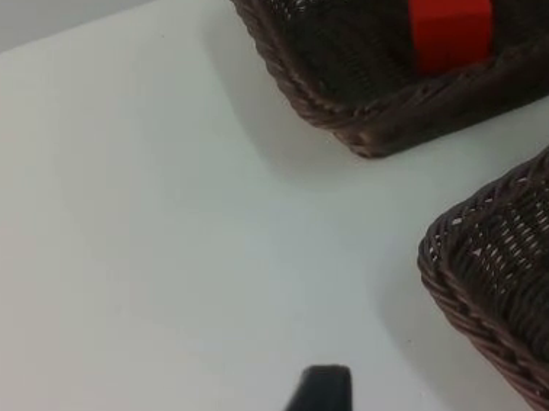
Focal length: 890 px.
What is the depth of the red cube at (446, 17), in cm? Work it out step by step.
Actual span ≈ 4.9 cm
Opposite edges: (412, 21), (490, 12)
Span in pixels = √((490 - 412)² + (21 - 12)²) = 79 px
Distance = focal length · actual span / span in pixels = 890 · 4.9 / 79 = 55.2 cm
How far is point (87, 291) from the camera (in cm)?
52.9
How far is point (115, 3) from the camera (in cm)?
68.5
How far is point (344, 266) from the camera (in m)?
0.525
